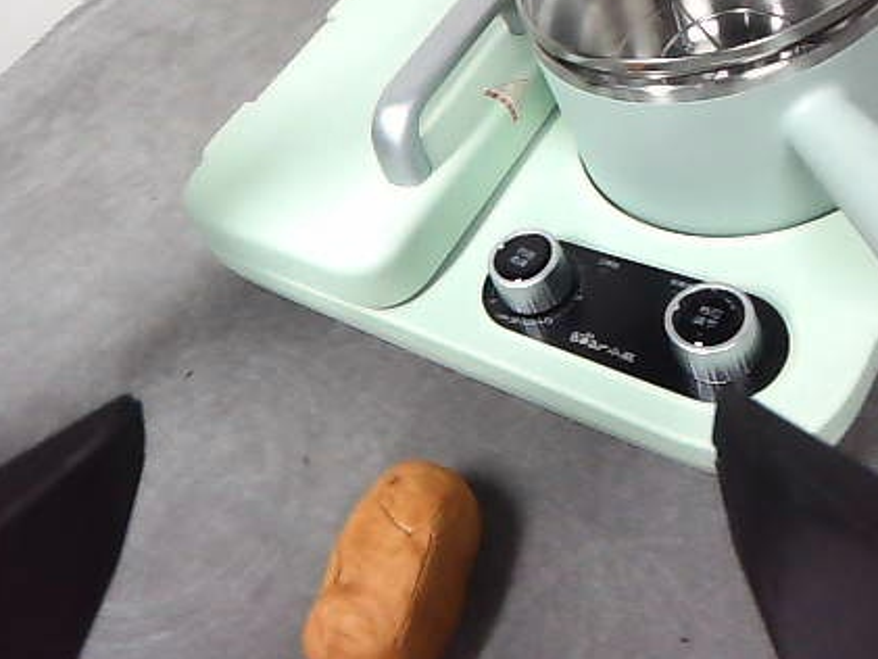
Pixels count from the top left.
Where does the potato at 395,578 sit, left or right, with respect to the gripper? left
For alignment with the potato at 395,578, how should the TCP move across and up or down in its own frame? Move 1.3 centimeters to the left and 19.8 centimeters down.
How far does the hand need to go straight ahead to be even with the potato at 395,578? Around 18.2 centimeters to go.
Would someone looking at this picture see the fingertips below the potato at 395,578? No.
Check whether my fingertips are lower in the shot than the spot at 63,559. No.
